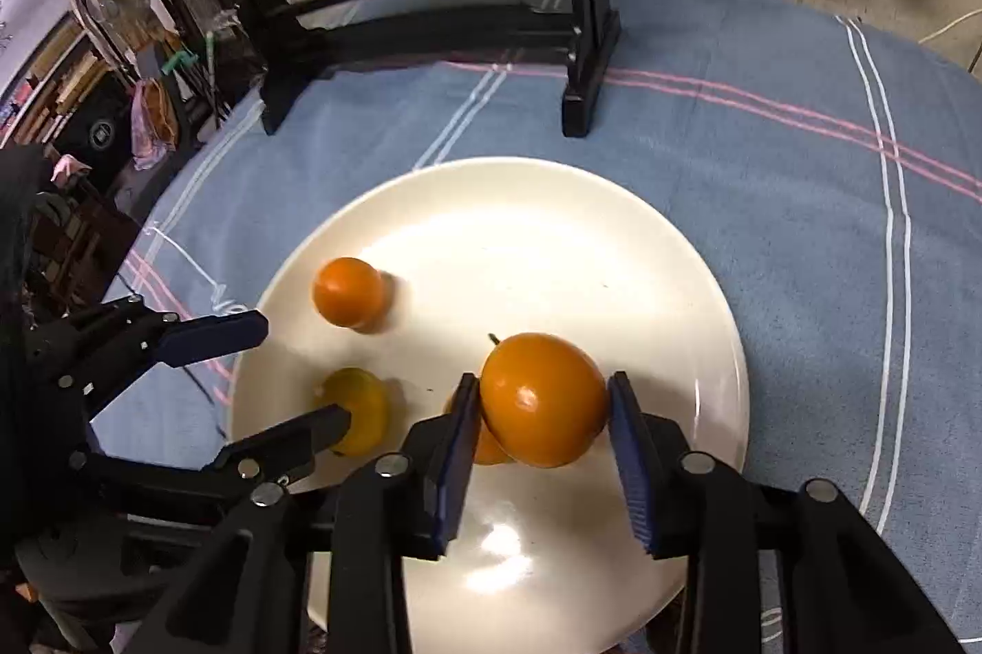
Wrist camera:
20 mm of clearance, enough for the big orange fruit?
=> No
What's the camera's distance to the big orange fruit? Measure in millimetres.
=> 103
